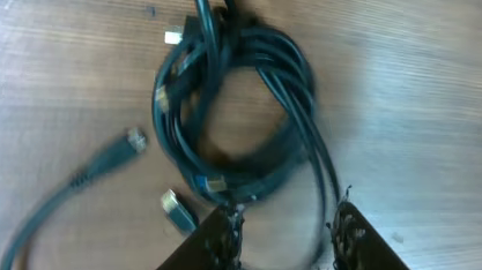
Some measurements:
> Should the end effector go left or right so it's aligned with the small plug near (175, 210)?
Left
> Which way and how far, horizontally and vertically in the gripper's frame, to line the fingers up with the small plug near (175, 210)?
Left 75 mm; down 105 mm
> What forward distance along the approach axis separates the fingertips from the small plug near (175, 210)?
110 mm
